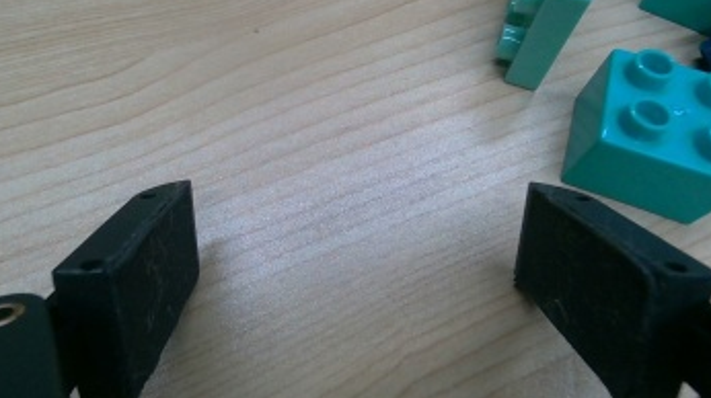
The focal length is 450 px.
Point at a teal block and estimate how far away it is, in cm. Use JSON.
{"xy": [658, 152], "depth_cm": 9.8}
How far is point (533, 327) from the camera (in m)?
0.098
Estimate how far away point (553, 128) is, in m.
0.124
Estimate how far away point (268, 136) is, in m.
0.122
